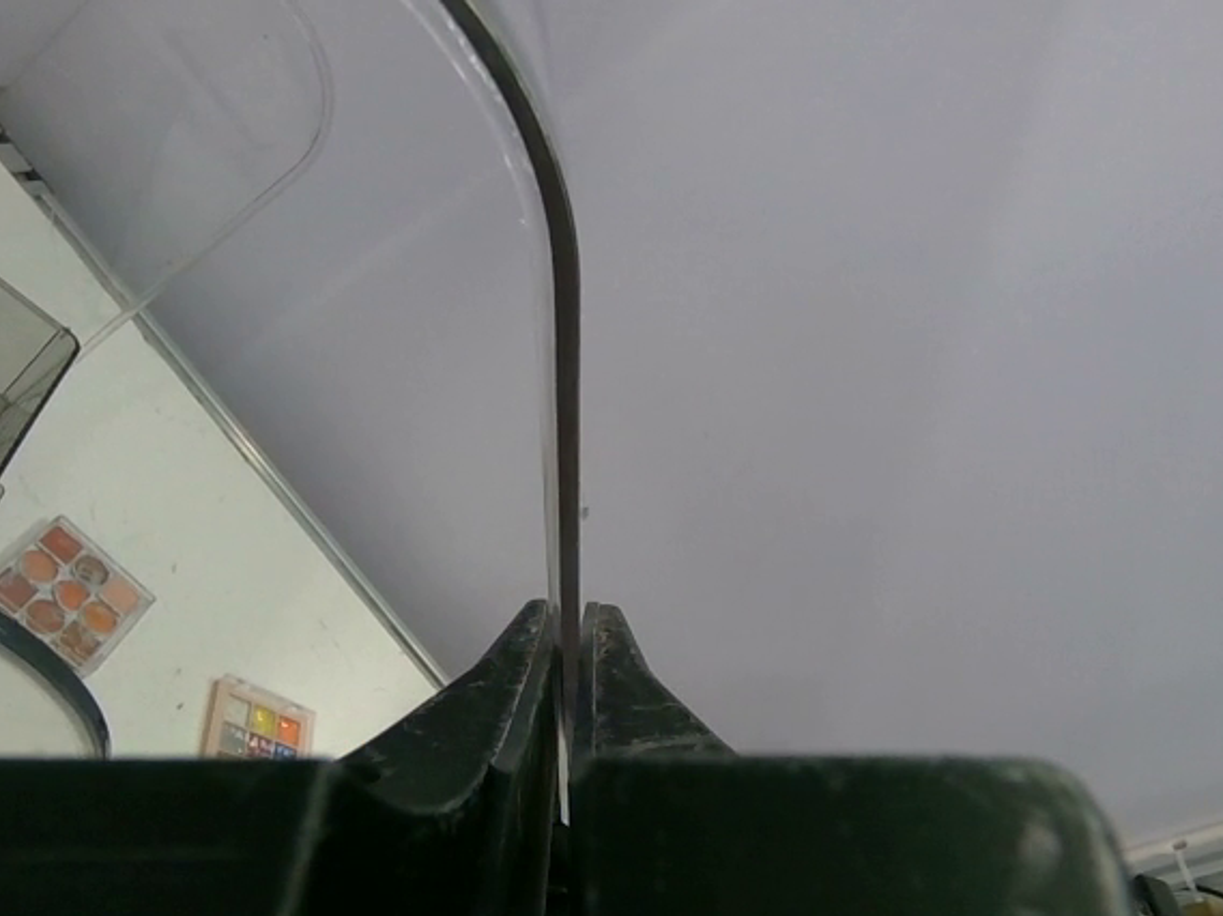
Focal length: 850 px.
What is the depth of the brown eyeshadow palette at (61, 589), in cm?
43.7
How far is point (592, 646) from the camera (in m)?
0.117
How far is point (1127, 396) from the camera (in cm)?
58.3
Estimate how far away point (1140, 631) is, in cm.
66.3
